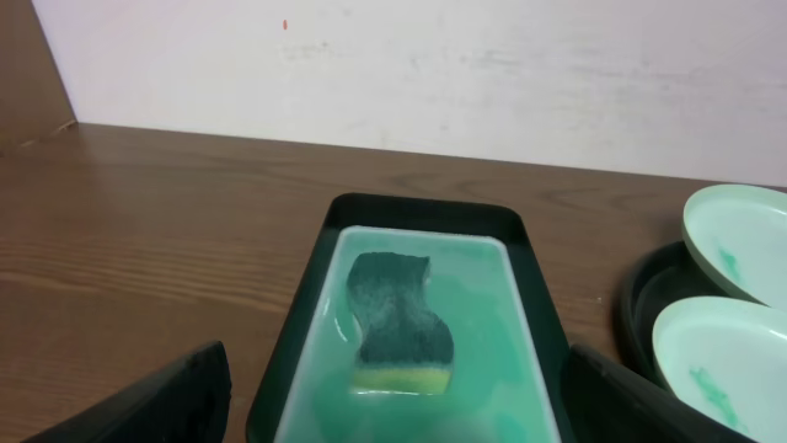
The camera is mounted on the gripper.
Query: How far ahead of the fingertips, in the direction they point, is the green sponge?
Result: 14.7 cm.
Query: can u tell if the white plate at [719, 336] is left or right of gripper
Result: Right.
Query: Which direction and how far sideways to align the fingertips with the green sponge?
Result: 0.7 cm right.
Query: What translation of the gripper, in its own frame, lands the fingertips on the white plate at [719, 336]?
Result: 26.0 cm right; 15.0 cm down; 17.5 cm forward.
